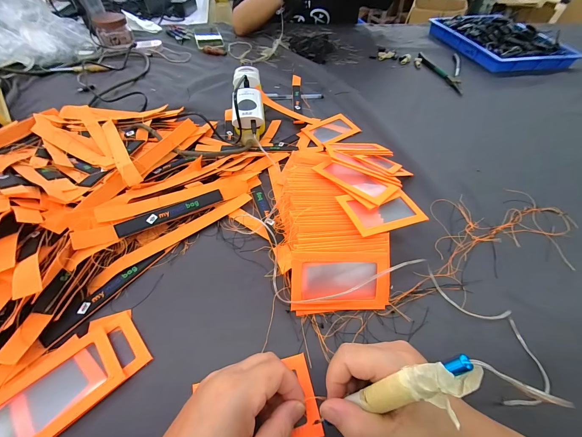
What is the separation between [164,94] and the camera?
575 millimetres

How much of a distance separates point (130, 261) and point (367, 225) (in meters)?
0.287

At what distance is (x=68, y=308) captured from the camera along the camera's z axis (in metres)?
0.267

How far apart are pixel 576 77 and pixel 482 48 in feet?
0.819

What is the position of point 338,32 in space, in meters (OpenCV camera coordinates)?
(0.152, -0.599, 0.815)

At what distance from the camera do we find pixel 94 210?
1.018 ft

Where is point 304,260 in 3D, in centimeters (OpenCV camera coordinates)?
(1.4, 4.5, 27.2)

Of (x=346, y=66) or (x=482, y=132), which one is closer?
(x=482, y=132)

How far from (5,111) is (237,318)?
619mm

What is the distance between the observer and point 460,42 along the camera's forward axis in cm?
74.7

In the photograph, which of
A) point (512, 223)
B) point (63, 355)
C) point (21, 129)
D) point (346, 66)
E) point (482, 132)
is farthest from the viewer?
point (346, 66)

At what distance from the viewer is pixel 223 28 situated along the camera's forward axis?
0.807 m

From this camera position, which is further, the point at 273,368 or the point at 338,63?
the point at 338,63

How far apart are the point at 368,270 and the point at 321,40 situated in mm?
742

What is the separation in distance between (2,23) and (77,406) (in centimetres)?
87.0

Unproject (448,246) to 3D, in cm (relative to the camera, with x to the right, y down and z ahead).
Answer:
(21.1, 3.8, 33.7)

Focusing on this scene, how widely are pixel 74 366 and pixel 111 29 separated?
2.837ft

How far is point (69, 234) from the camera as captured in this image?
284 millimetres

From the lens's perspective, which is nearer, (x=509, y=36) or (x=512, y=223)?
(x=512, y=223)

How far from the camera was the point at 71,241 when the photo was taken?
282 mm

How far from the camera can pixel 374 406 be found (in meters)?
0.171

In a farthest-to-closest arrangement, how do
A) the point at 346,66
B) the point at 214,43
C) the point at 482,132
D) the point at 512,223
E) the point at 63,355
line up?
the point at 214,43 → the point at 346,66 → the point at 482,132 → the point at 512,223 → the point at 63,355

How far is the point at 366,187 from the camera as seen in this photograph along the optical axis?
1.072 ft
